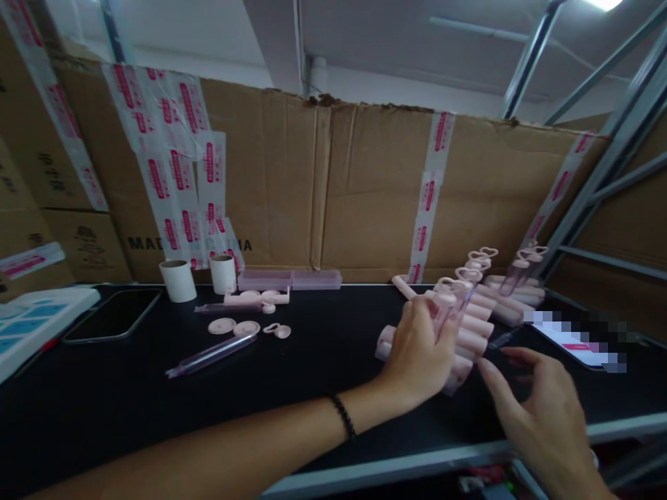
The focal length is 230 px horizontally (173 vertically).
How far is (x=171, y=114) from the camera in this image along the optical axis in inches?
14.94

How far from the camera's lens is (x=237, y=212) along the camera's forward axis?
0.47 meters

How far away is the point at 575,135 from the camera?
18.18 inches

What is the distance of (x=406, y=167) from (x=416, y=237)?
21.1cm

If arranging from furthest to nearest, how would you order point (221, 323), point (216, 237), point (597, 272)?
point (597, 272), point (216, 237), point (221, 323)

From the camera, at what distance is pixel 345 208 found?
1.629 ft

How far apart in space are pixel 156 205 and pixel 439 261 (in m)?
0.66

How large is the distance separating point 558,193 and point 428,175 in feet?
1.19

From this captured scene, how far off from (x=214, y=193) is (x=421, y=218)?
0.44m

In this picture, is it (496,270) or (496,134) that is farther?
(496,270)

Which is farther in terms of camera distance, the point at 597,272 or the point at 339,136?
the point at 597,272

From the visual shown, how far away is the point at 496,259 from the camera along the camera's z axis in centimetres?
61.8

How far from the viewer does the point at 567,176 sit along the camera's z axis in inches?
20.41

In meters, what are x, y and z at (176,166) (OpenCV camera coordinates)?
(-0.274, -0.194, 0.417)

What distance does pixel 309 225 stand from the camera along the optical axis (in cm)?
50.0

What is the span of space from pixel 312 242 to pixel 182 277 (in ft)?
0.88

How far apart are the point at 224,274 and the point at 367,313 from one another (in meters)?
0.34

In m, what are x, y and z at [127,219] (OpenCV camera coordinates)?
(-0.394, -0.077, 0.459)

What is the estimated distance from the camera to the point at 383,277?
0.60 meters

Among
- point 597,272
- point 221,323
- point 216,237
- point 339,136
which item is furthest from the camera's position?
point 597,272

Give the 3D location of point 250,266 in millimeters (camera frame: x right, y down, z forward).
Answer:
(-193, 52, 540)

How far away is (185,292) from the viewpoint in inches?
17.88
